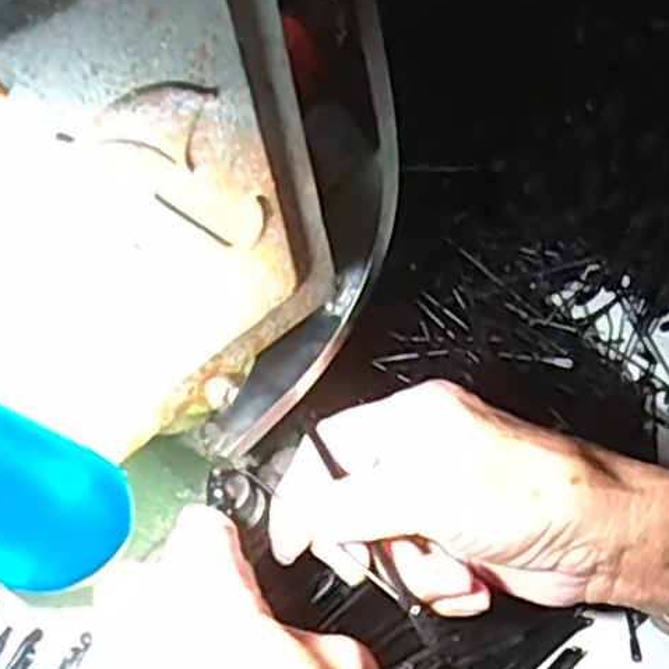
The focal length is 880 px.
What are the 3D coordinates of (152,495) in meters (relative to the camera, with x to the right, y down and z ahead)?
(-0.074, 0.068, 0.369)

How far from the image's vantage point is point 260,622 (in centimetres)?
21.6

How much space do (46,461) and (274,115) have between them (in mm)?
99

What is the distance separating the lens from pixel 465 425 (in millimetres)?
289

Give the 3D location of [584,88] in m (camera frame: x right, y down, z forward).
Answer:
(0.123, -0.119, 0.436)

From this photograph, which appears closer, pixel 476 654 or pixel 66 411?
pixel 66 411

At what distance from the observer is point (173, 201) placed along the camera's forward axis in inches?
7.59

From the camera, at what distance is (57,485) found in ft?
0.485

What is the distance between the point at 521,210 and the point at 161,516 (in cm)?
22.6

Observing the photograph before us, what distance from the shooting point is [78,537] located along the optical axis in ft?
0.491

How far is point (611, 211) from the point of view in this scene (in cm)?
43.6

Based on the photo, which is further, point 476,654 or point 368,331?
point 368,331

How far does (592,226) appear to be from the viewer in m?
0.433

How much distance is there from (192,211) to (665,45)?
0.383 metres

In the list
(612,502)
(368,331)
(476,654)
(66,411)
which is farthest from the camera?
(368,331)

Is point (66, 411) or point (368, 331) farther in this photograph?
point (368, 331)

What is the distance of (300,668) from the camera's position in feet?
0.691

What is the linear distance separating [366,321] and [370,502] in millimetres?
133

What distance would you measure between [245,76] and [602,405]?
0.250 metres

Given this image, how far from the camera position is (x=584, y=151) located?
434mm

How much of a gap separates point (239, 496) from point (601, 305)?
0.213 meters

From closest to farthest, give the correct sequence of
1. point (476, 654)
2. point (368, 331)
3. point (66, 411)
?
point (66, 411) < point (476, 654) < point (368, 331)

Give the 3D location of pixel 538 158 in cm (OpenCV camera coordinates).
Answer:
(10.1, -8.5, 43.7)
